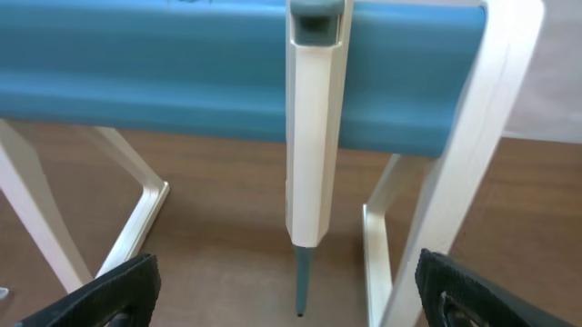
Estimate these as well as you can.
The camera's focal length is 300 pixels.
Aligning with the pipette at pixel (313, 127). Lateral correction? Vertical correction?
1. right by 0.010 m, up by 0.025 m
2. right by 0.010 m, down by 0.025 m
1.
How far in the gripper's pointing direction does the pipette at pixel (313, 127) lie beyond the fingertips?
1. 0.030 m
2. 0.017 m
3. 0.053 m
3.
